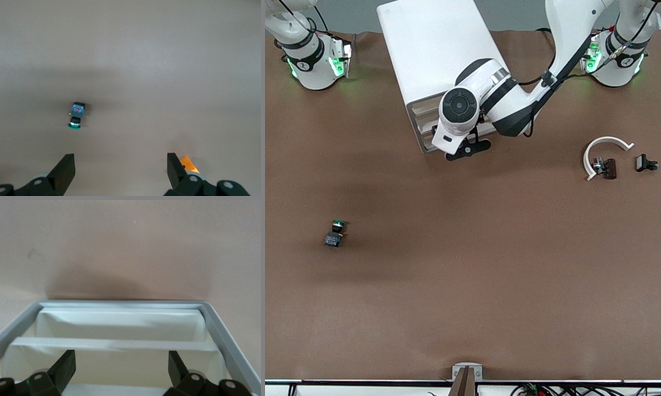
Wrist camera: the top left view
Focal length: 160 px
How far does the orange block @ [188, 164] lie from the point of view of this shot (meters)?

0.523 m

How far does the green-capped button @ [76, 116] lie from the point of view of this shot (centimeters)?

47.5 cm

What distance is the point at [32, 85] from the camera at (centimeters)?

47.2 cm

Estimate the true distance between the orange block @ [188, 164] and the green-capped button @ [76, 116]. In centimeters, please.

39.6 cm

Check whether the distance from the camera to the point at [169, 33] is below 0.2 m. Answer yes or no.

no

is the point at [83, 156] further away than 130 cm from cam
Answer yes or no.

no

